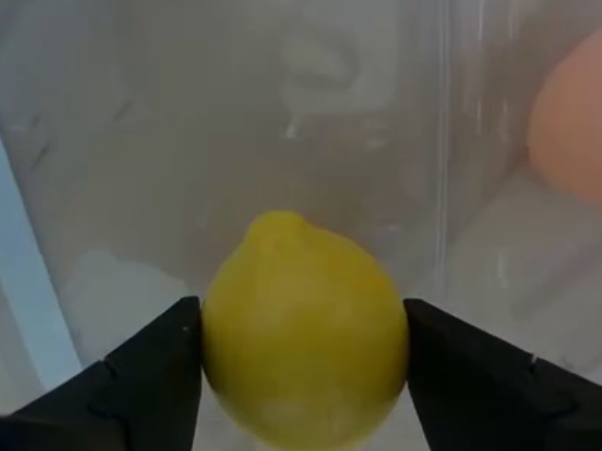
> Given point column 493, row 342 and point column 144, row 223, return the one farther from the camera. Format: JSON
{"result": "point column 144, row 223"}
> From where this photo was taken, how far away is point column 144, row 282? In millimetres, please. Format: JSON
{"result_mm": 118}
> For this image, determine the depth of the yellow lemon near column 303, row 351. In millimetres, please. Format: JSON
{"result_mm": 82}
